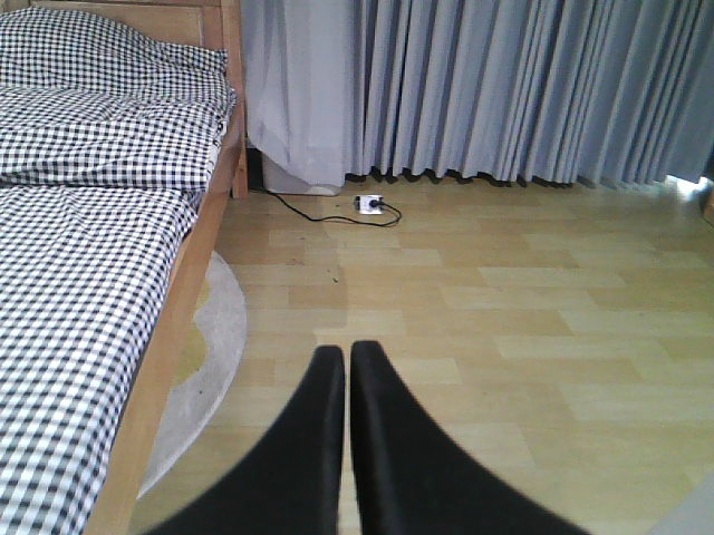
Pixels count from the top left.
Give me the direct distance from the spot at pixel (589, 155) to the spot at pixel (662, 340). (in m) 1.158
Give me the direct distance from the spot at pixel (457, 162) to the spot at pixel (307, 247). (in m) 0.960
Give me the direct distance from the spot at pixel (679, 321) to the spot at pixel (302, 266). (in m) 1.211
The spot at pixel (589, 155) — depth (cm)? 256.7
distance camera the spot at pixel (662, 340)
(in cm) 166.1
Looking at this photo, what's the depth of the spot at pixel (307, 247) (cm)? 200.1
